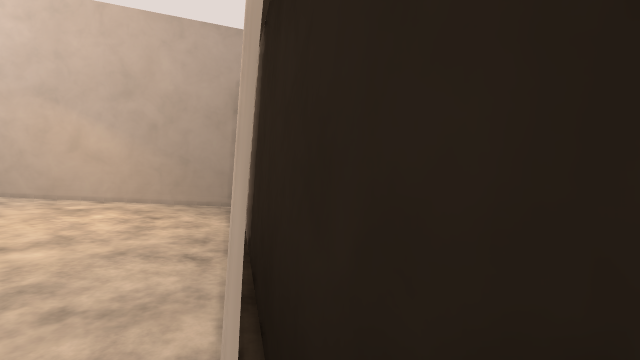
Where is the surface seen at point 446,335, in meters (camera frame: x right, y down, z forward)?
(0.077, 0.094, 0.188)

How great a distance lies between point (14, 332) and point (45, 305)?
0.184 meters

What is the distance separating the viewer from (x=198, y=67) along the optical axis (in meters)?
3.530

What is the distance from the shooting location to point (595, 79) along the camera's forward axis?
11.9 centimetres

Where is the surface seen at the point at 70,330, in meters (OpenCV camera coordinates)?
(-0.810, 0.489, 1.006)

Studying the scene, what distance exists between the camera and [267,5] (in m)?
1.804

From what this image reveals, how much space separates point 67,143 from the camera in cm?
324.9

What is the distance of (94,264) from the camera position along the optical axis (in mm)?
1577

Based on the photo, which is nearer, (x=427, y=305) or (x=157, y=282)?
(x=427, y=305)

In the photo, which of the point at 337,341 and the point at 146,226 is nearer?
the point at 337,341

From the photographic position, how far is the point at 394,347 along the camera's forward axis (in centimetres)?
24.3

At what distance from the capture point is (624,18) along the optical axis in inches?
4.37

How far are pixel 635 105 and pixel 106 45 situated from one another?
4198mm

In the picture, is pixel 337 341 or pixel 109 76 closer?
pixel 337 341

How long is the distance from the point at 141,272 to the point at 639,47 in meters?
1.802

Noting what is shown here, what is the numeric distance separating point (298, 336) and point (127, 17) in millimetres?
3970

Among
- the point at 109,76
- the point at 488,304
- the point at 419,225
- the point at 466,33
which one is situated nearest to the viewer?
the point at 488,304

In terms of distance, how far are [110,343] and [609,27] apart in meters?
1.263

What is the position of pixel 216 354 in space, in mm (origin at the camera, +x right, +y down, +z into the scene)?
(-317, 534, 947)

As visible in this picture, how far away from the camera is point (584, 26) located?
0.406 feet

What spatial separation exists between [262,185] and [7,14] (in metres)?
3.644

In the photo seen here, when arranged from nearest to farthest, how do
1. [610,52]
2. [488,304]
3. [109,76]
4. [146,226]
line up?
[610,52], [488,304], [146,226], [109,76]

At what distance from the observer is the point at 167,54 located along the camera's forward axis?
3437mm
